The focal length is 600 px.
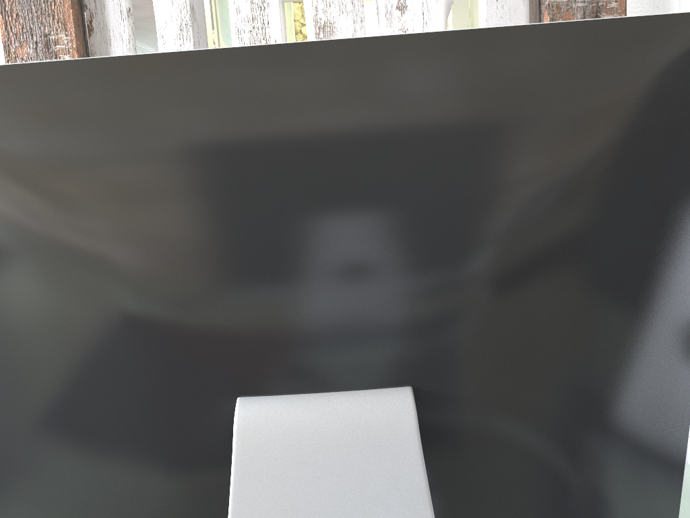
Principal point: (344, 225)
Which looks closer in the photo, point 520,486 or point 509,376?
point 509,376

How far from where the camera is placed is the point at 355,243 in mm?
335

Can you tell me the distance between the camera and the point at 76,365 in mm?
362

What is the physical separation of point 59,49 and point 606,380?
1.43m

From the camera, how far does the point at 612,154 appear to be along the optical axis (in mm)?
327

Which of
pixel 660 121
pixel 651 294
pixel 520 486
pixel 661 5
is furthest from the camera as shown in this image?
pixel 661 5

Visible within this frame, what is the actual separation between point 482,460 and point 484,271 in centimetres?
13

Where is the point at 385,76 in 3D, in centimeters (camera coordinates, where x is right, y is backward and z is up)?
(2, -32, 8)

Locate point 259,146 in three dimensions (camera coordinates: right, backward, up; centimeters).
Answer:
(-5, -33, 4)

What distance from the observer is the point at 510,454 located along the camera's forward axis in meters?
0.38

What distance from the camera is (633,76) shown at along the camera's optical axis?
0.32 metres

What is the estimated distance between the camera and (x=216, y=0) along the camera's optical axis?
7.70 feet

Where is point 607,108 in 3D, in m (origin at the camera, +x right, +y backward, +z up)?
(0.14, -0.32, 0.06)

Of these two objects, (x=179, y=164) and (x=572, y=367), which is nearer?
(x=179, y=164)

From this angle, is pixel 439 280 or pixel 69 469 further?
pixel 69 469

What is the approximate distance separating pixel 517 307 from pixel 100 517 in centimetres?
31

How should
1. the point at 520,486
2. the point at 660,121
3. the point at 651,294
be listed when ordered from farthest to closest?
the point at 520,486
the point at 651,294
the point at 660,121

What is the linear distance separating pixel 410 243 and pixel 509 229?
0.18 feet

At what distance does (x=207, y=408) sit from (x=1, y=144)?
7.5 inches

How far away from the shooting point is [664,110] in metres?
0.33

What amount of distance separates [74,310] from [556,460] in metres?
0.31

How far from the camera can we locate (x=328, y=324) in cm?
35

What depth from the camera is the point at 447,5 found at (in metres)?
1.42
